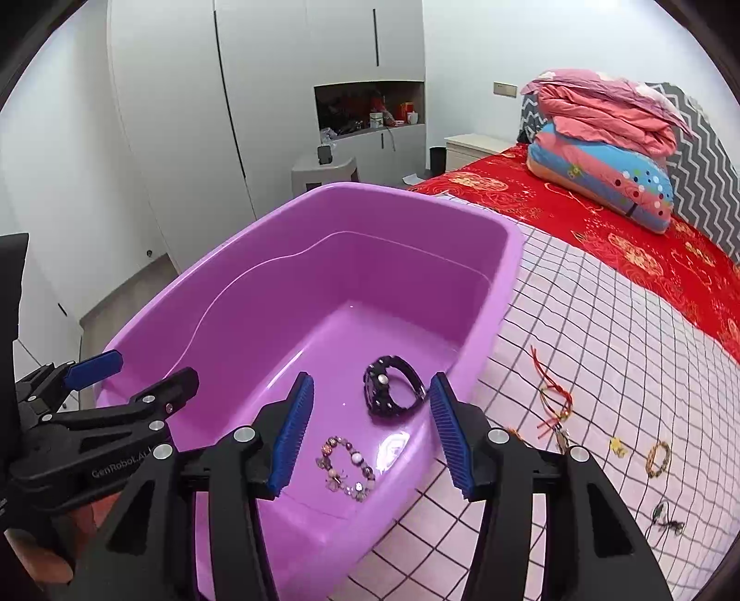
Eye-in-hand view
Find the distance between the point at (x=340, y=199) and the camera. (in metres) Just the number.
0.332
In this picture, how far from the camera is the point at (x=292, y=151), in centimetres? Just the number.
134.4
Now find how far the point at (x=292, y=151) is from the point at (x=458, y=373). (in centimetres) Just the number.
159.9
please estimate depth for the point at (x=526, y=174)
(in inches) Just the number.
35.9
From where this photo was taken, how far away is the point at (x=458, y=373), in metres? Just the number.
0.137
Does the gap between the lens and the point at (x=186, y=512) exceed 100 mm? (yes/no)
no
